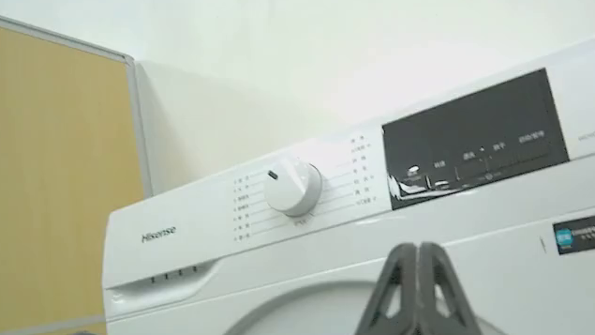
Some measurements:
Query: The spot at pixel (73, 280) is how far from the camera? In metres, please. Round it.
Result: 1.13 metres
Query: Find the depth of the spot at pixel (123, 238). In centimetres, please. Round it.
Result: 60 centimetres
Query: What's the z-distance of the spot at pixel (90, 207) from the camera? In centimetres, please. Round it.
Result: 122 centimetres
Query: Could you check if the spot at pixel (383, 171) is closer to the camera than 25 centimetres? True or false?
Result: false
